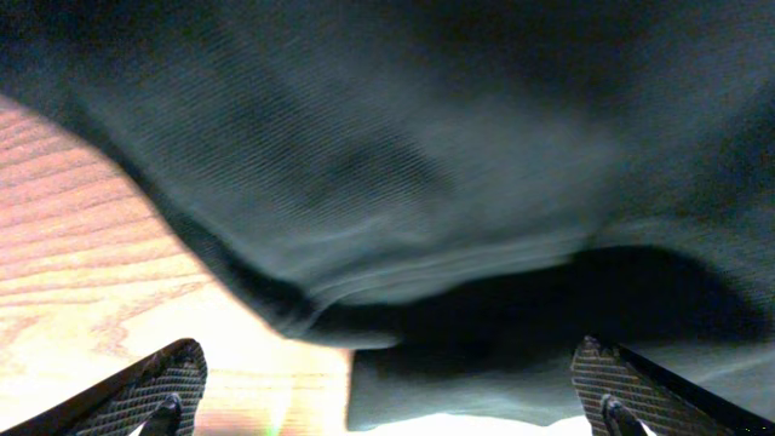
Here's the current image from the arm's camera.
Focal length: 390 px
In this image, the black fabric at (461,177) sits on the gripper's right.
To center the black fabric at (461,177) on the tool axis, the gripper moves 2 centimeters right and 4 centimeters up.
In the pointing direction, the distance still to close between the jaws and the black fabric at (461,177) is 2 centimeters.
